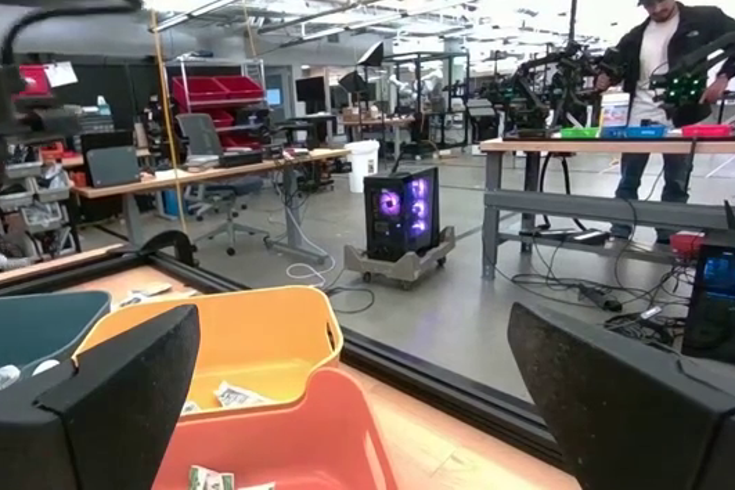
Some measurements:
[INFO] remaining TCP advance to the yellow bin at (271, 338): 11.4 inches.
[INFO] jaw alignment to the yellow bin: 1.9 inches left, 7.6 inches down.
